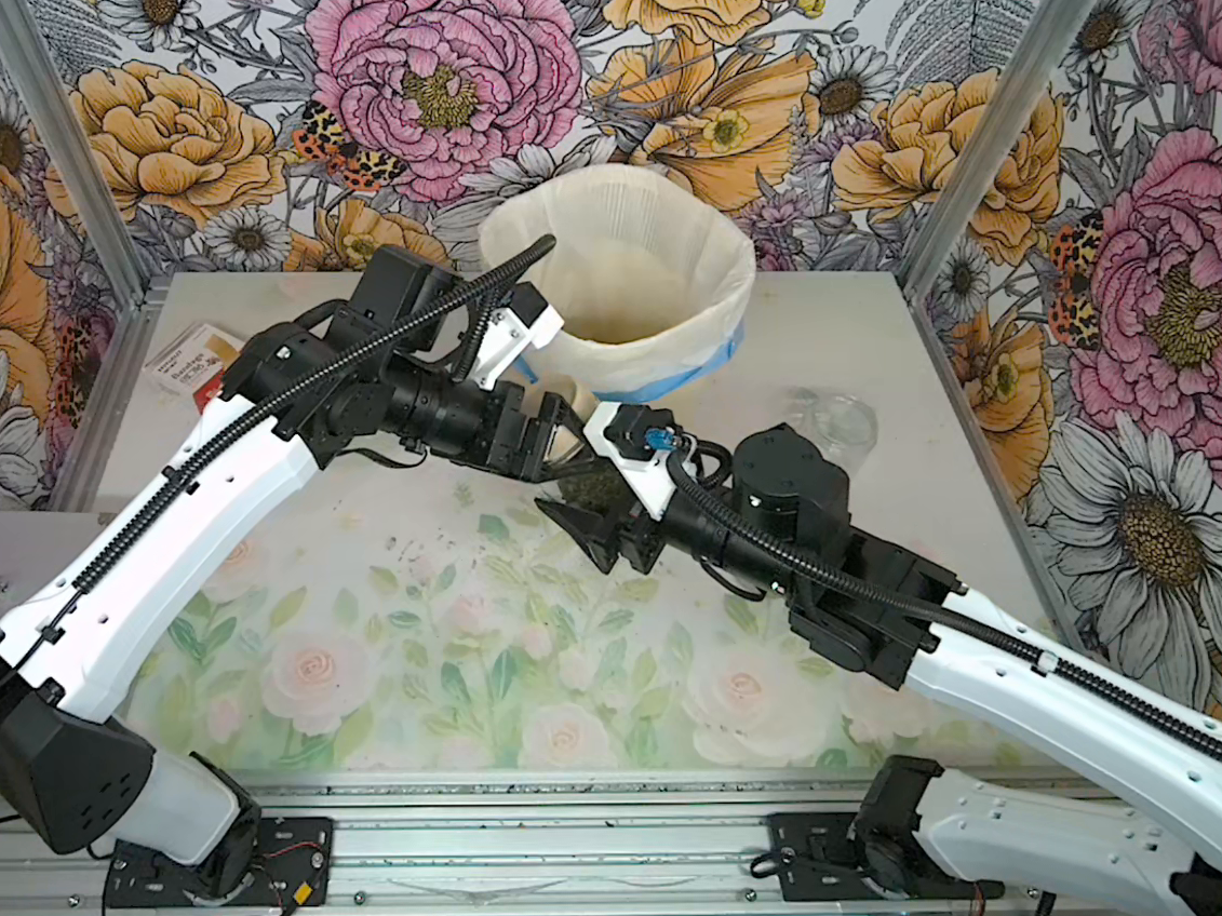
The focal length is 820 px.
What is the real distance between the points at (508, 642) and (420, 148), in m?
0.632
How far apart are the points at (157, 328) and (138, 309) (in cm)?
8.4
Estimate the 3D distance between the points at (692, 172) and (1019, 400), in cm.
51.1
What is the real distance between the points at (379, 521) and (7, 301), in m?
0.503
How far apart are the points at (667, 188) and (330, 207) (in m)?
0.497
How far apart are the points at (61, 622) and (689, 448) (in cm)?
38.5
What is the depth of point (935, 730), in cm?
83.2
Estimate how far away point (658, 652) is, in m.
0.881
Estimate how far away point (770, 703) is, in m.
0.853
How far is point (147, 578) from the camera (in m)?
0.432
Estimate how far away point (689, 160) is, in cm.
112.0
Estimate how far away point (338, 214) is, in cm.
118.7
